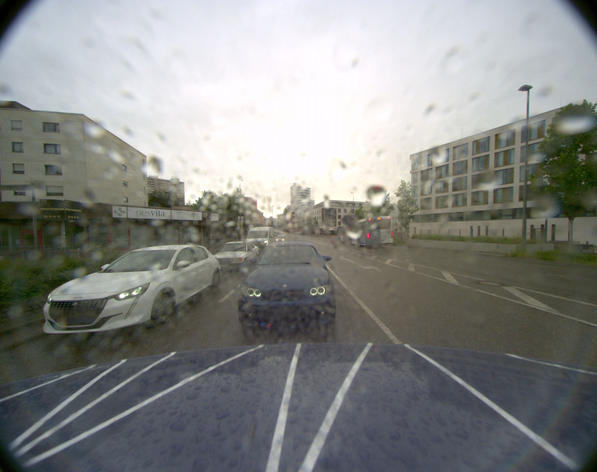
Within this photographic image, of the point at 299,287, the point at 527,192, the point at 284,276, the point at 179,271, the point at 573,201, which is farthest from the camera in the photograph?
the point at 527,192

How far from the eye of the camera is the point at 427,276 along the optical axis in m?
7.81

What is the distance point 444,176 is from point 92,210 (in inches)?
2210

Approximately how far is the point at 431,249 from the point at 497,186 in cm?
3298

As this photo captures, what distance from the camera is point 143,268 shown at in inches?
207

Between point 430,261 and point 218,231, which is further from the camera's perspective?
point 218,231

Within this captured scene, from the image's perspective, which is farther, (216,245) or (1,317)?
(216,245)

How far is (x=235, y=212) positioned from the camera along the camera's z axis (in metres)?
44.9

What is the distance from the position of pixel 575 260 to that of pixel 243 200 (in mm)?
45924

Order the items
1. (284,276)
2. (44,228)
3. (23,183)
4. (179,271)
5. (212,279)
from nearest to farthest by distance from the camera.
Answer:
(284,276), (179,271), (212,279), (44,228), (23,183)

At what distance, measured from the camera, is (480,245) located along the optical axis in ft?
49.2

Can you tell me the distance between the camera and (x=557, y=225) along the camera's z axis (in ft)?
108

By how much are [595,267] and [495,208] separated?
124ft

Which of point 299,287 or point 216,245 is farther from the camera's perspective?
point 216,245

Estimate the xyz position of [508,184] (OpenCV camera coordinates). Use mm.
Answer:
(36626, -9430, 36748)

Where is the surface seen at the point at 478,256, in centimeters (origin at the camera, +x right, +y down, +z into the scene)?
(1140, 116, 1340)

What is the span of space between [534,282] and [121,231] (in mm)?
23487

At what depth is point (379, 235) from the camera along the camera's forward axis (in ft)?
64.5

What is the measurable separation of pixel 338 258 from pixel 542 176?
40.3ft

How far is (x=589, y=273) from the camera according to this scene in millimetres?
7940

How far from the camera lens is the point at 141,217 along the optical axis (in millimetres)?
16115

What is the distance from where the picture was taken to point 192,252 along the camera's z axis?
5.70 metres

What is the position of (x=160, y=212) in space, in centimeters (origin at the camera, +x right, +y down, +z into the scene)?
(-1140, -209, 1723)
